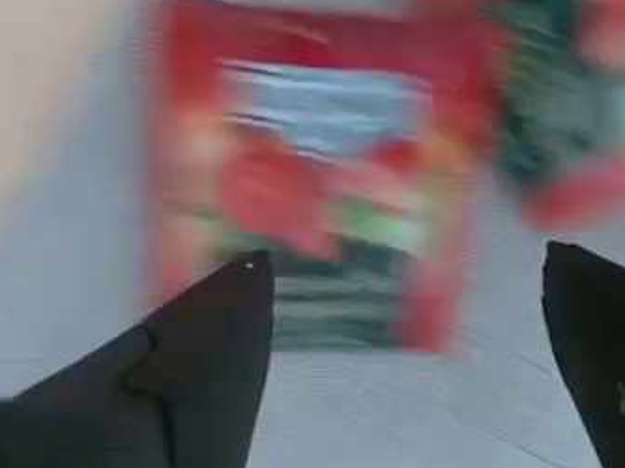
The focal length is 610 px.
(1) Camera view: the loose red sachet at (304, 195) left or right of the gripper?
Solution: left
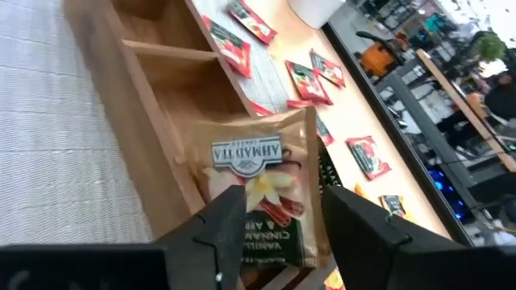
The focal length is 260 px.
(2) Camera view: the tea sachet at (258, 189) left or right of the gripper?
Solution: left
